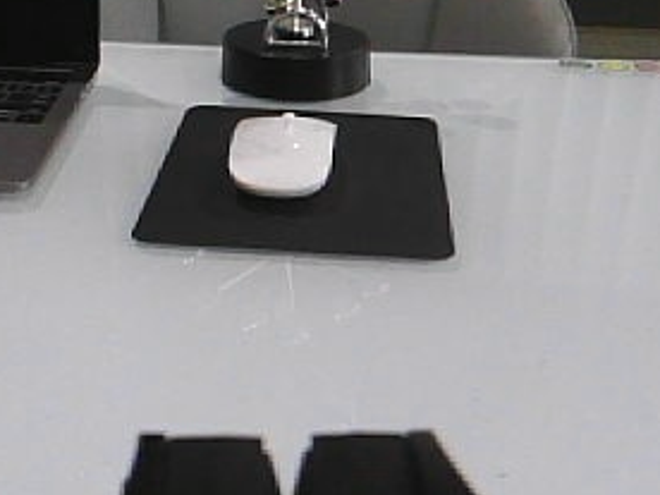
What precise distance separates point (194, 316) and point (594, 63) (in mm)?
482

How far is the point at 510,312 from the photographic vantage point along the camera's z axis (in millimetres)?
541

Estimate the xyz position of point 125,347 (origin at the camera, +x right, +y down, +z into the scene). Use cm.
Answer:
(-8.7, 4.3, 49.7)

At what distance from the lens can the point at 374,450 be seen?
0.113 metres

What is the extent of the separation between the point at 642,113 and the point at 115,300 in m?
0.420

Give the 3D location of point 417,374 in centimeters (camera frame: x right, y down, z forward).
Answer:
(3.6, 5.2, 49.0)

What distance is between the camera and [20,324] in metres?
0.510

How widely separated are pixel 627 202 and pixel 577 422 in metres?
0.227

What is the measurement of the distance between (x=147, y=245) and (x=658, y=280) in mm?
250

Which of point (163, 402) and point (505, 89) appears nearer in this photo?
point (163, 402)

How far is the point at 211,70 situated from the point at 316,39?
87mm

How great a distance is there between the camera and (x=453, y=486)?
0.106 metres

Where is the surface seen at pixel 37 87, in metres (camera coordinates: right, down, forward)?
(-0.191, -0.104, 0.756)

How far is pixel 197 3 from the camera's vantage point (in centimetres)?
101.3

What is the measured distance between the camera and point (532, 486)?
42.8 centimetres

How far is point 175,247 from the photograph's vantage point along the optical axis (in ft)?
1.910

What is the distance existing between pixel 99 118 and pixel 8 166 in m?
0.110

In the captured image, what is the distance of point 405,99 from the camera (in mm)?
800

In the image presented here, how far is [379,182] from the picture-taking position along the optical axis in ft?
2.173
